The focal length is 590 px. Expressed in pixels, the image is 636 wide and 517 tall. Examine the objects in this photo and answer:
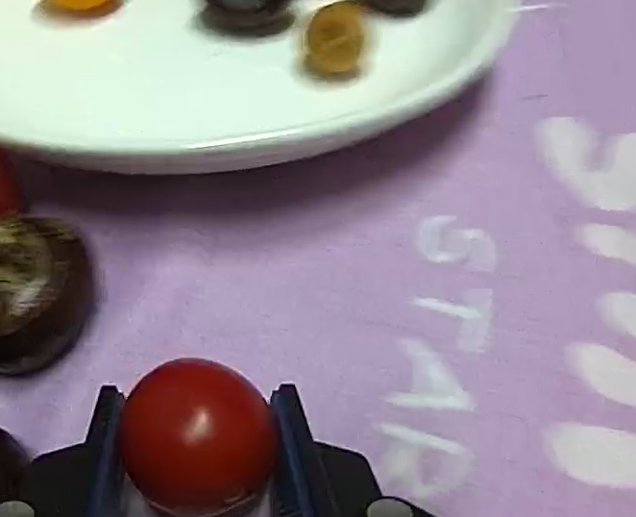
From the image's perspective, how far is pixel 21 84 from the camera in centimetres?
19.2

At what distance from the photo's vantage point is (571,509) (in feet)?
0.419

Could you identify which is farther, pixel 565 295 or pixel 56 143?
pixel 565 295

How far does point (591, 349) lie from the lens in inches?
6.08

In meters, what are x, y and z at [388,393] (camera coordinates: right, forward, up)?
(0.018, 0.144, -0.033)

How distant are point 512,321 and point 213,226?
0.294ft

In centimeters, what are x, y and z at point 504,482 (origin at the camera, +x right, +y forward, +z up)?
(4.7, 13.2, -5.3)

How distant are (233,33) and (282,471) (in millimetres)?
168

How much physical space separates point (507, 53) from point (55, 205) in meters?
0.188

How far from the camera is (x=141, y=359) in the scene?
0.469ft

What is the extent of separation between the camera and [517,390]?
146 mm

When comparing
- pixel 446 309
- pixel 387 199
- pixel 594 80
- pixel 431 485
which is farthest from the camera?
pixel 594 80

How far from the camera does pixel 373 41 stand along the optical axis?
21.6 cm

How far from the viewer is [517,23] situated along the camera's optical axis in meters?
0.246

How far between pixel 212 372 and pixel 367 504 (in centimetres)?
4.1

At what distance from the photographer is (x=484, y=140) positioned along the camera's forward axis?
0.653ft

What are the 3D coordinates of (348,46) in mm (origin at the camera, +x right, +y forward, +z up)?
(12, 190, 70)

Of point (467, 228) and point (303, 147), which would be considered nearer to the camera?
point (303, 147)

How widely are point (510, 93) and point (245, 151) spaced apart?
124mm

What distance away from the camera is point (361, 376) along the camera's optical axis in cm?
14.6

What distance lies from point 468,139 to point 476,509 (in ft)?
0.401

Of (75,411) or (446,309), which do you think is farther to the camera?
(446,309)

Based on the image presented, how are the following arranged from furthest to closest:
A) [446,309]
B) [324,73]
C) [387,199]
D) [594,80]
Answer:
[594,80], [324,73], [387,199], [446,309]
